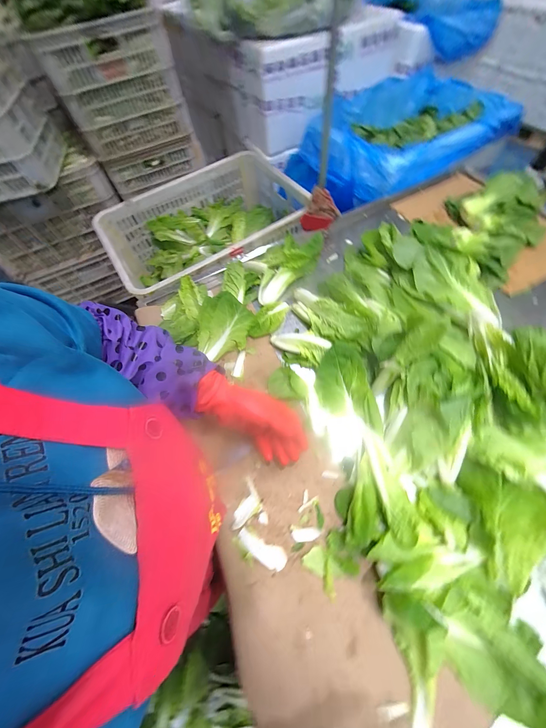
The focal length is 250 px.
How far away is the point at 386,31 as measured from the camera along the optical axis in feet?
2.883

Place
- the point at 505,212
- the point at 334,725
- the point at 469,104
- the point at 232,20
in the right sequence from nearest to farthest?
the point at 334,725 < the point at 505,212 < the point at 232,20 < the point at 469,104

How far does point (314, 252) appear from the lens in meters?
0.627

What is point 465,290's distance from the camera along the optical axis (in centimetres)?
48.2

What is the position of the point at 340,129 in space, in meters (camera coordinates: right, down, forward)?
(0.217, -0.754, 0.795)

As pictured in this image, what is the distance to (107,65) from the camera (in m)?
0.732

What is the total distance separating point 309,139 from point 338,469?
117.5 cm

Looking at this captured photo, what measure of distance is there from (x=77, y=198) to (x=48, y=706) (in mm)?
1341

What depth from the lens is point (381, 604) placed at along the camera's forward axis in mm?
346

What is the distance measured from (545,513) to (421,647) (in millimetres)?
237

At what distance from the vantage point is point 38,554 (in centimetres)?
13.0

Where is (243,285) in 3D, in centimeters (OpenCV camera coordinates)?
(-7.3, -19.1, 60.1)

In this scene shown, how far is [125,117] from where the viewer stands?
85.7cm

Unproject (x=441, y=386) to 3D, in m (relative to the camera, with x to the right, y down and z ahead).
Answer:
(0.289, 0.039, 0.429)

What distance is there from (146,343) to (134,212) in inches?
28.37

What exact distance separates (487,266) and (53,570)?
826mm

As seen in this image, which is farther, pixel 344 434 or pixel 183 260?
pixel 183 260

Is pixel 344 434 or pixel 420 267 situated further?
pixel 420 267

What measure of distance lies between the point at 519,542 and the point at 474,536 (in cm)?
5.1

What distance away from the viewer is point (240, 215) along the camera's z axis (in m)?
0.881

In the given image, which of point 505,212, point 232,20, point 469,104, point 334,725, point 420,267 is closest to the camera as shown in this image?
point 334,725

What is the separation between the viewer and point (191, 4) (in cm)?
74.5

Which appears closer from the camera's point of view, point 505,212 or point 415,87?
point 505,212
